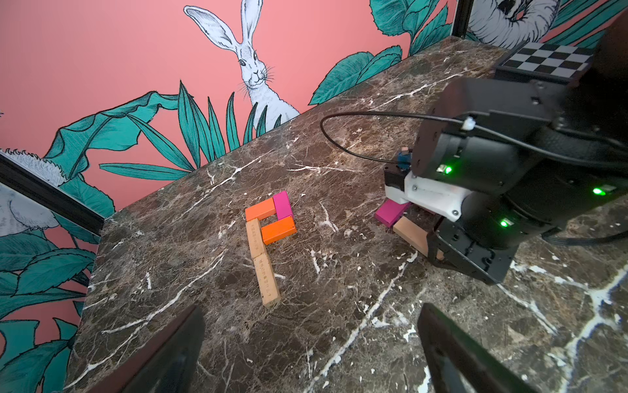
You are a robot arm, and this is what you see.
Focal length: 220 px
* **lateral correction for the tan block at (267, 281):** Left.
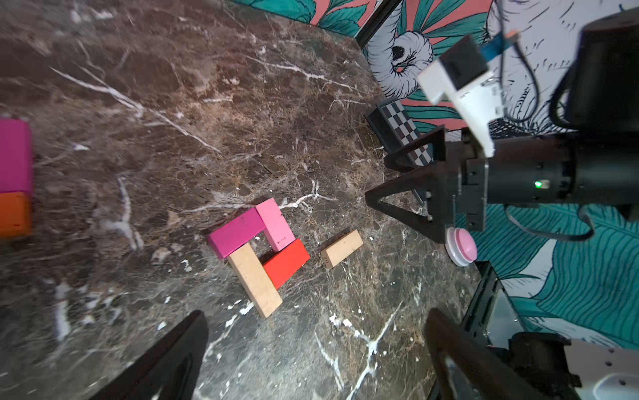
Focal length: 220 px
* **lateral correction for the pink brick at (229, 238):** Left.
